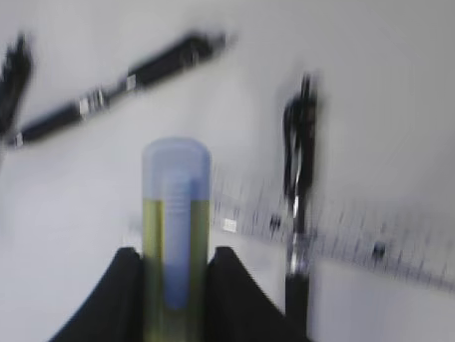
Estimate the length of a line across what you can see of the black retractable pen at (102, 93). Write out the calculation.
True span ~ 14.9 cm
Edges: (8, 141), (223, 34)
Span in pixels = sqrt((223 - 8)**2 + (141 - 34)**2) = 240 px
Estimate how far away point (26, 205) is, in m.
0.307
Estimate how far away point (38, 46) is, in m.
0.303
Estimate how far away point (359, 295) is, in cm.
24.5
